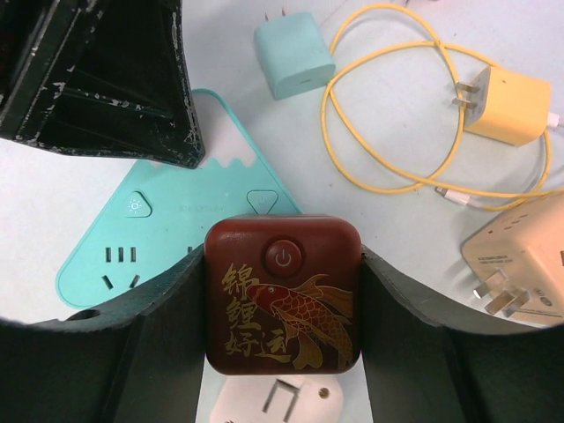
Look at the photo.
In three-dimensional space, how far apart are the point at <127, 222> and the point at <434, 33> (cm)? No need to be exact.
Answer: 24 cm.
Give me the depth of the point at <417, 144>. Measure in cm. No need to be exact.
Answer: 24 cm.
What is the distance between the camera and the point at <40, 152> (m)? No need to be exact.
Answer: 0.22 m.
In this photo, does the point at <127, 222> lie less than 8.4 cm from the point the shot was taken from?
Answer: No.
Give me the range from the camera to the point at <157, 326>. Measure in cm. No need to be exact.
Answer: 9 cm.
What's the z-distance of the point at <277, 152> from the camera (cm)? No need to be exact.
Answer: 23 cm.
